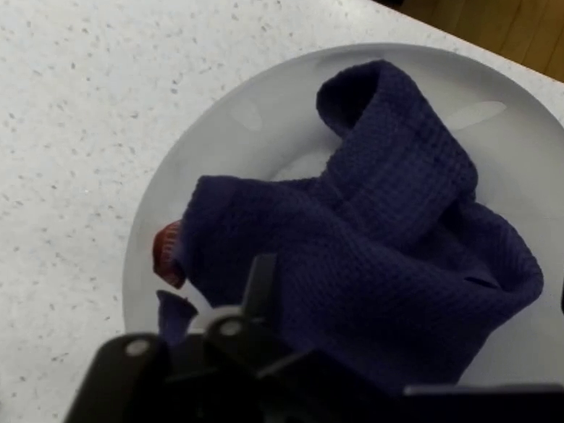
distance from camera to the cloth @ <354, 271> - 24.1 cm
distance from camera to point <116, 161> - 28.2 cm
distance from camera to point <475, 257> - 26.5 cm
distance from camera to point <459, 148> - 23.1 cm
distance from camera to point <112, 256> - 29.1 cm
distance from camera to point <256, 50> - 27.6 cm
